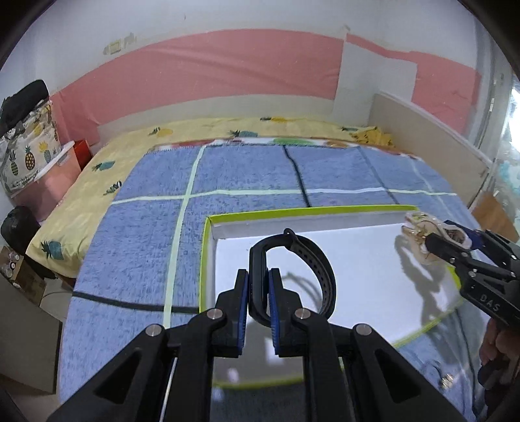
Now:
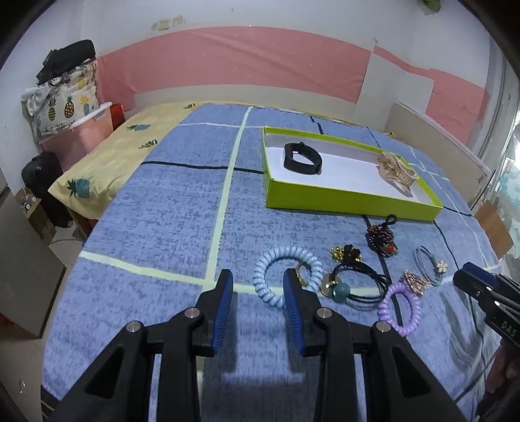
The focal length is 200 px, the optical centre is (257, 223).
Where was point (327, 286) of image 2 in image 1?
out of view
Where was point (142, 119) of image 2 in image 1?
[107, 155]
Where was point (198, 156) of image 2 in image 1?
[128, 280]
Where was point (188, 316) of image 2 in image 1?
on the gripper
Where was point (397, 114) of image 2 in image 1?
[380, 105]
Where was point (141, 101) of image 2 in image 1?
[106, 131]
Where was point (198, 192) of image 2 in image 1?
hidden
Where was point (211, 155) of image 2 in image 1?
[143, 277]
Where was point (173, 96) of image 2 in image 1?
[137, 123]
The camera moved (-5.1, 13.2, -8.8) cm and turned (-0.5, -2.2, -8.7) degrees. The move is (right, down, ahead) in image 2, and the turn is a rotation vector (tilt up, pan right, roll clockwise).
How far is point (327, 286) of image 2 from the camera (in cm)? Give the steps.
In image 1: out of view, so can't triangulate
Estimated depth ≈ 14.6 cm
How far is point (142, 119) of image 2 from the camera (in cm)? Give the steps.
In image 1: (107, 155)
Lens distortion: too large to triangulate
Estimated depth ≈ 105.0 cm
